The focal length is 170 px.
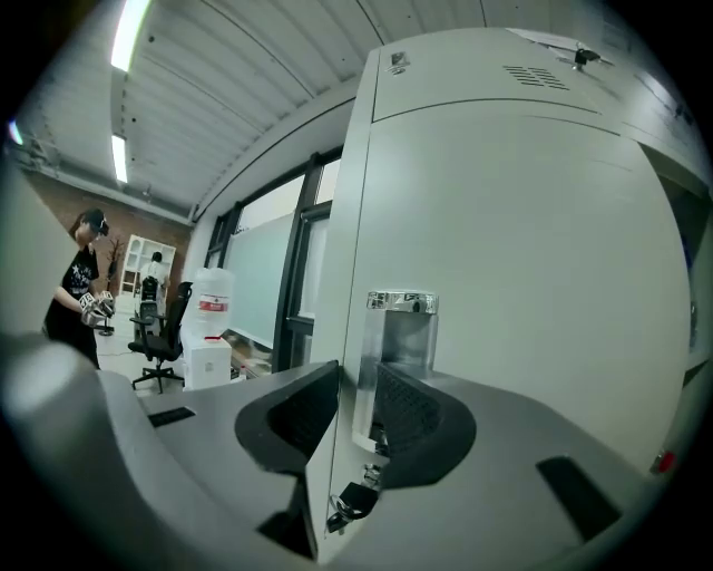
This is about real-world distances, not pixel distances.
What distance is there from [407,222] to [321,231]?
1.184 metres

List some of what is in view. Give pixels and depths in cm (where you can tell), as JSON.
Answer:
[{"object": "door panel", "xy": [524, 245]}, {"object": "recessed handle", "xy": [399, 335], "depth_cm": 10.5}]

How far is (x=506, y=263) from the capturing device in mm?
73

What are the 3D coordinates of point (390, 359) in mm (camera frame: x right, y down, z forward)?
(22, 51, 104)

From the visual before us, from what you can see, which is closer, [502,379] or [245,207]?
[502,379]

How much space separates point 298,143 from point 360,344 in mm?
1876

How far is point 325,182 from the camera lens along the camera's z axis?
136.2 cm

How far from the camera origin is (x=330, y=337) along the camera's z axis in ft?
0.378

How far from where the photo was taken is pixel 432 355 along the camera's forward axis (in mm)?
100

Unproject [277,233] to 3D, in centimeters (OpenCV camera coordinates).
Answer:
(-76.1, -47.0, 148.8)

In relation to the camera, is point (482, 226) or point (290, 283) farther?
point (290, 283)

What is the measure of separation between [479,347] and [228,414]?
0.132 m

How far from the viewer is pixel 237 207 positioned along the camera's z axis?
2166mm

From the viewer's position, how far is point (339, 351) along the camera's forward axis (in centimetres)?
10.9

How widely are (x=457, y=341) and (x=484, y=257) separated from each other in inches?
1.99

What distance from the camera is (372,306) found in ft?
0.370

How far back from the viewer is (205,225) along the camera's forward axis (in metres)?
2.429

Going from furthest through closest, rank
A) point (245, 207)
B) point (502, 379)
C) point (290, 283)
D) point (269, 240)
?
point (245, 207) → point (269, 240) → point (290, 283) → point (502, 379)
